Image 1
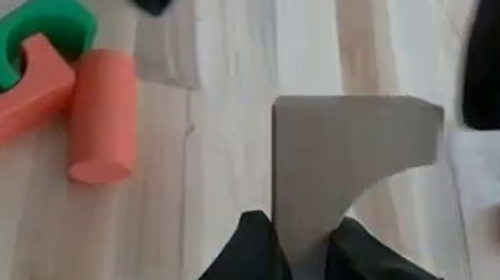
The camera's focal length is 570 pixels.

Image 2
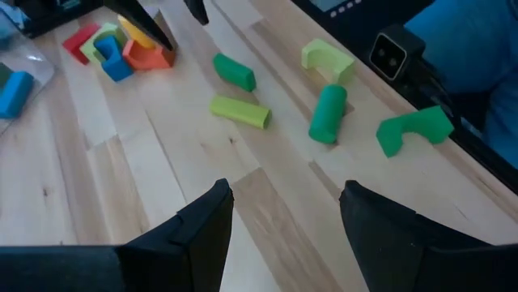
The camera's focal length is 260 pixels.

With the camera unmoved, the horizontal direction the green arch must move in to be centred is left.
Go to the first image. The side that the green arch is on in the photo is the left.
